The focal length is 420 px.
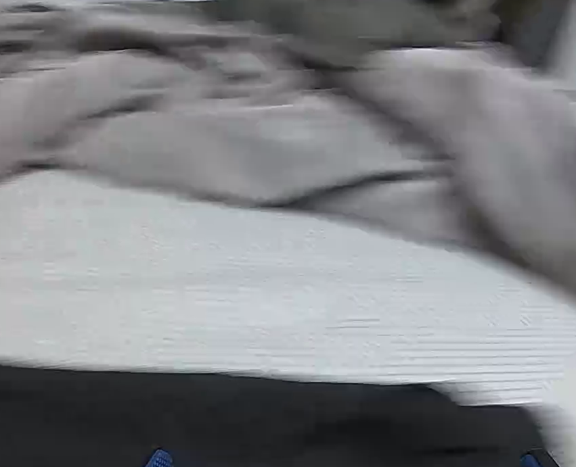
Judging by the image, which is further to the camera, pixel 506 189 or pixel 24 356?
pixel 506 189

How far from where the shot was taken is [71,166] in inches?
19.73

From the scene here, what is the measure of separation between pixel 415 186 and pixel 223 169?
21.4cm

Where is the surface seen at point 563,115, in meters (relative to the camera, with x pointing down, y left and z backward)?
(-0.139, -0.272, -0.349)

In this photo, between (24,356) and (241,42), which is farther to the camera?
(241,42)

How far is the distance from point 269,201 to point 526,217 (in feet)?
0.918

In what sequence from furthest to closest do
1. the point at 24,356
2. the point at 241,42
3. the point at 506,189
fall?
the point at 241,42, the point at 506,189, the point at 24,356

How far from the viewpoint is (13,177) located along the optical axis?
0.471m

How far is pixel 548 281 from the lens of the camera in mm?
403

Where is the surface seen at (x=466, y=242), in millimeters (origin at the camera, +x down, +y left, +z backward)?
(5, -202, -445)

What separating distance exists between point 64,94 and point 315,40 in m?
0.353

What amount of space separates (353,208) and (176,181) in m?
0.204

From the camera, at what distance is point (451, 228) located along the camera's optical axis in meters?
0.446

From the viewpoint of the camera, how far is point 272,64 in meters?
0.543

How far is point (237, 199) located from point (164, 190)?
0.289 ft

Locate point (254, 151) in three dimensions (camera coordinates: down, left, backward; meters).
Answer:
(-0.093, 0.038, -0.459)

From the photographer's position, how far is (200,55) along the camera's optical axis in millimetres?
547

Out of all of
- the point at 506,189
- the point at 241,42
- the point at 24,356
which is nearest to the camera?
the point at 24,356

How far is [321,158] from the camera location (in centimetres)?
45.2

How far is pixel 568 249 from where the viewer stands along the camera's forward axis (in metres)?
0.375

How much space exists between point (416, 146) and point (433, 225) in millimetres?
91

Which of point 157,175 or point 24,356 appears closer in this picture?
point 24,356

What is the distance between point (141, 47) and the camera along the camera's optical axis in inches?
21.58
